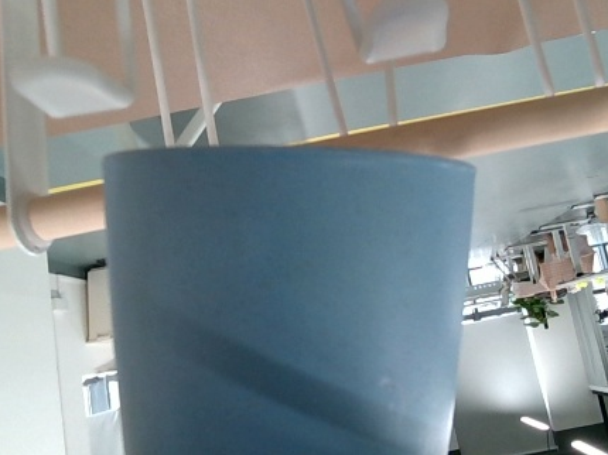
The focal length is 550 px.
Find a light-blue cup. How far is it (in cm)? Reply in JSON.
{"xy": [289, 281], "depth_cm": 8.3}
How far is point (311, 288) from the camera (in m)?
0.084
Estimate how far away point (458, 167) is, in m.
0.092
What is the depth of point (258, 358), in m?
0.086
